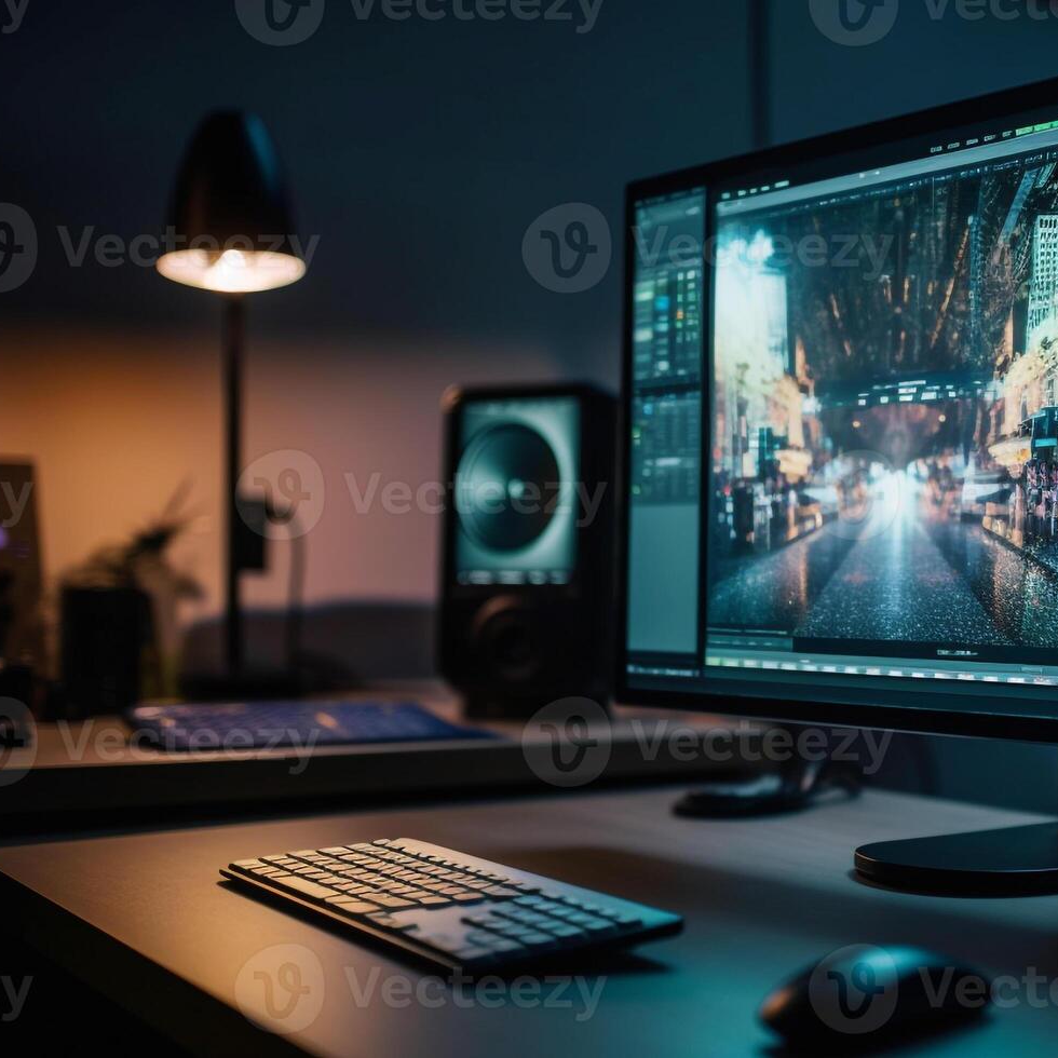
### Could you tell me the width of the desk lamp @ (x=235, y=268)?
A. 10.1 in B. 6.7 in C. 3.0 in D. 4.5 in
D.

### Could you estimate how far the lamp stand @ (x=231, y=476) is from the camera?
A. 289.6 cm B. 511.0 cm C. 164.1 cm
C.

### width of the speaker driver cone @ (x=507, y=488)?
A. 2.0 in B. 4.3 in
B.

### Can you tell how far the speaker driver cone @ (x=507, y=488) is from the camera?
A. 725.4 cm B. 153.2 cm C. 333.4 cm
B.

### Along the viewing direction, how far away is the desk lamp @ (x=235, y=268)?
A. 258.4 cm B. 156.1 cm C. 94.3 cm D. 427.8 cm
B.

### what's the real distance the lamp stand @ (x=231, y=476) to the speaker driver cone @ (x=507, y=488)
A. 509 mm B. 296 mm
B.

